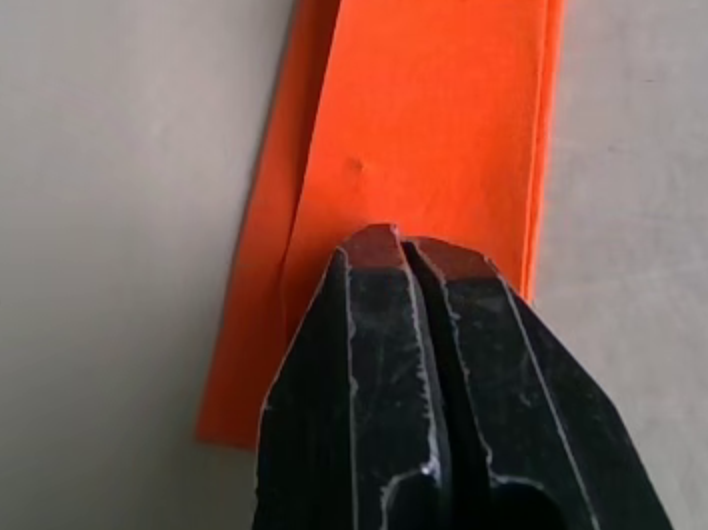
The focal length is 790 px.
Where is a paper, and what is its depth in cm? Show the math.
Position in the image: (413, 109)
Edges: (277, 91), (544, 155)
Apparent span = sqrt((544 - 277)**2 + (155 - 91)**2) = 275 px
True span ~ 4.1 cm
Depth = focal length * true span / apparent span = 790 * 4.1 / 275 = 11.8 cm
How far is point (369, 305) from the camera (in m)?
0.073
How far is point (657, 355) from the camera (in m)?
0.095
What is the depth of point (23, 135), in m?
0.125
